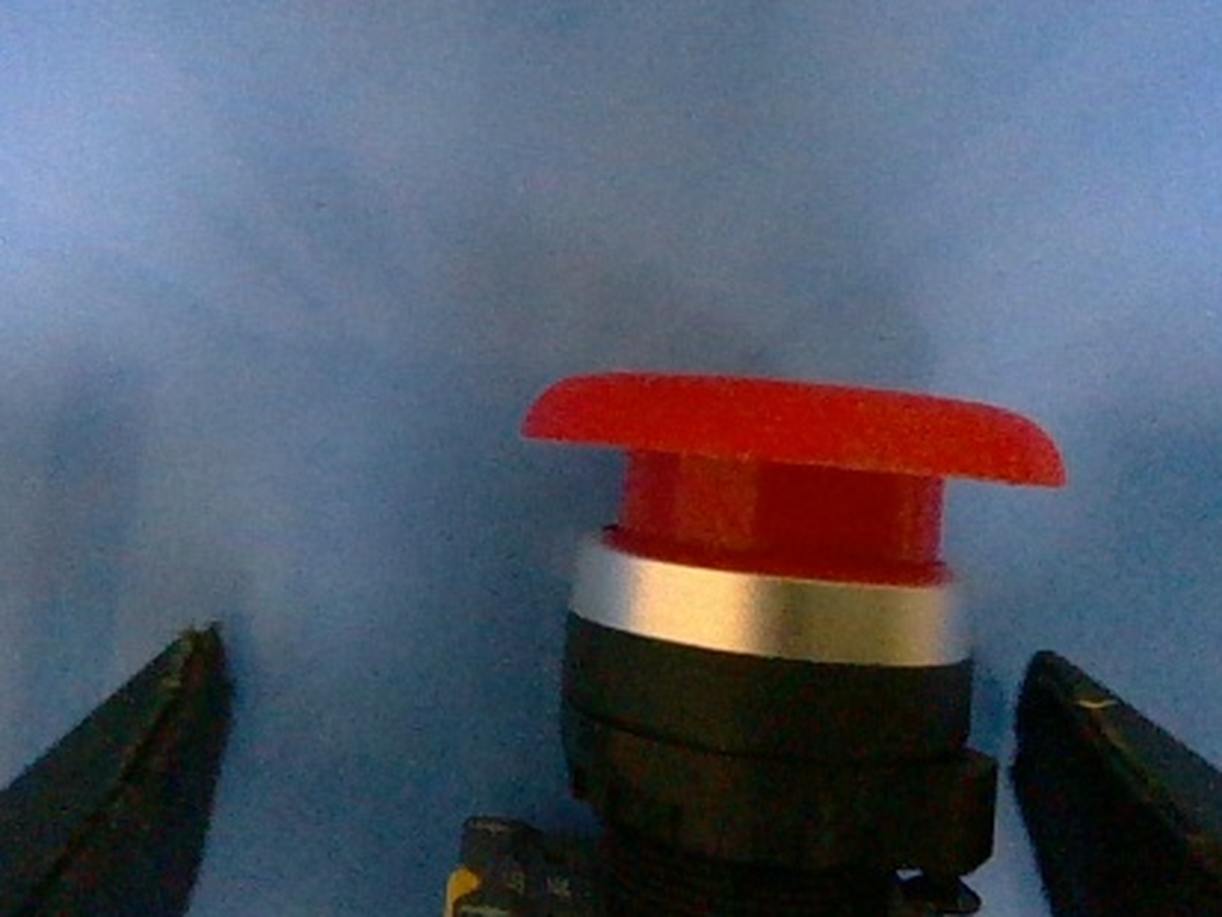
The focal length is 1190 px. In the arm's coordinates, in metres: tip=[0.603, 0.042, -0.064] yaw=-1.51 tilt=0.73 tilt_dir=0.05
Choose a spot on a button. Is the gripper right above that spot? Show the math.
Button: pixel (794, 557)
Where the gripper would land: (599, 644)
Gap right in the image ≈ 0.011 m
Gap up in the image ≈ 0.006 m
Image right, in the arm's axes = (cos(yaw), sin(yaw)) = (cos(-1.51), sin(-1.51)) = (0.061, -0.998)
Image up, in the arm's axes = (-sin(yaw), cos(yaw)) = (0.998, 0.061)
Move = gap right * image right + gap up * image up = 0.011 * (0.061, -0.998) + 0.006 * (0.998, 0.061) = (0.007, -0.011) m
Goal = tip + move = (0.603, 0.042) + (0.007, -0.011) = (0.610, 0.031) m
Distance to move = sqrt(0.007^2 + (-0.011)^2) = 0.013 m
Lined up (within 0.02 m)? 0.013 < 0.02, so yes
